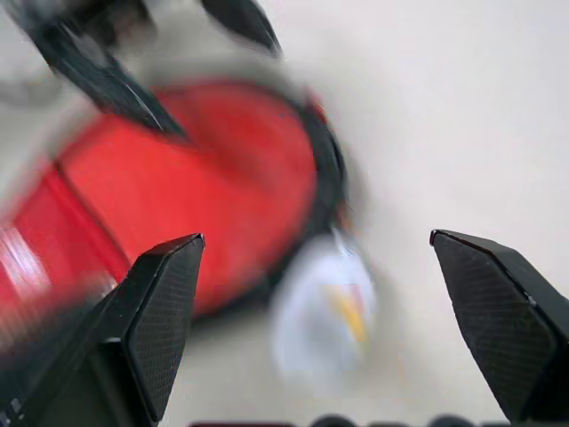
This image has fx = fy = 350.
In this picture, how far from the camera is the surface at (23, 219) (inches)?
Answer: It's roughly 9.0 inches from the lens.
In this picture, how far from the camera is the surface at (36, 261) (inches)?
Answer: It's roughly 8.6 inches from the lens.
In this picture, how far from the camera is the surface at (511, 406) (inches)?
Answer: It's roughly 2.7 inches from the lens.
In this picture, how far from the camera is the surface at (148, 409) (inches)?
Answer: It's roughly 2.6 inches from the lens.
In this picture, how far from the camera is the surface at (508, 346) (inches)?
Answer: It's roughly 2.7 inches from the lens.
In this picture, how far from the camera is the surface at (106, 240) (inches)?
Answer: It's roughly 8.9 inches from the lens.
